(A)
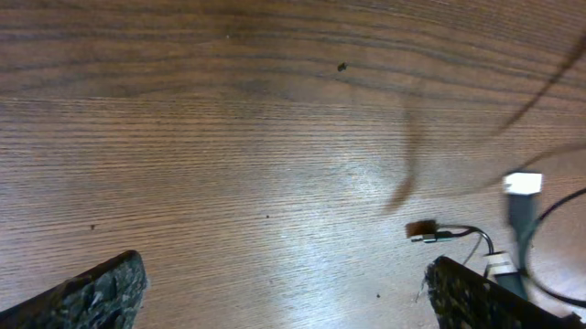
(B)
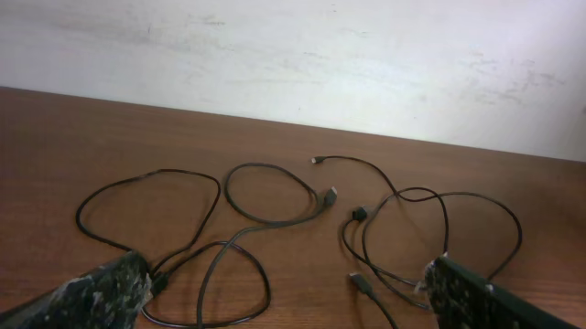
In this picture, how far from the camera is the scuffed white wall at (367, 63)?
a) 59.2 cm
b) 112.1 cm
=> a) 59.2 cm
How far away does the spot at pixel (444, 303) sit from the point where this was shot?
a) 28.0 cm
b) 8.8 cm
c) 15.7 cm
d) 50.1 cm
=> b) 8.8 cm
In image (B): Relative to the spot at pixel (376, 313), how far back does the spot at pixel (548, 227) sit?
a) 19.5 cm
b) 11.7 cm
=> a) 19.5 cm
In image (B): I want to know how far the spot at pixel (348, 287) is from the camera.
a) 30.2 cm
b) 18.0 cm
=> a) 30.2 cm
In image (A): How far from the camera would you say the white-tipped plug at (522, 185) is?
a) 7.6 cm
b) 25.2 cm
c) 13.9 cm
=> b) 25.2 cm
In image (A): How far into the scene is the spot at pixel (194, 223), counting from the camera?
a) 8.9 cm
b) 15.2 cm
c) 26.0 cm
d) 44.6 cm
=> b) 15.2 cm
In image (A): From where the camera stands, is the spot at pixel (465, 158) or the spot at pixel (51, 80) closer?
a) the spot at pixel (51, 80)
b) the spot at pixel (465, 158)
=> a) the spot at pixel (51, 80)
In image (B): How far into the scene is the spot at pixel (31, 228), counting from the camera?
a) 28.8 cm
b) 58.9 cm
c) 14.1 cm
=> a) 28.8 cm
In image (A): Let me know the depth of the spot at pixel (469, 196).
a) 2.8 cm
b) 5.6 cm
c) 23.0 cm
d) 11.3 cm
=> c) 23.0 cm
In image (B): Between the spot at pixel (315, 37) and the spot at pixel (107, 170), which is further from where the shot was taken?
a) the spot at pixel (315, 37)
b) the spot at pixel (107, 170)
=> a) the spot at pixel (315, 37)
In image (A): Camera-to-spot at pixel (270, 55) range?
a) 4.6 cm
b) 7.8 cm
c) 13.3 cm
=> c) 13.3 cm
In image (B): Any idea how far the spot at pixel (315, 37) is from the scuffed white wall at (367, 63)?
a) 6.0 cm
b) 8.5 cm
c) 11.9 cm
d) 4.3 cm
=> c) 11.9 cm
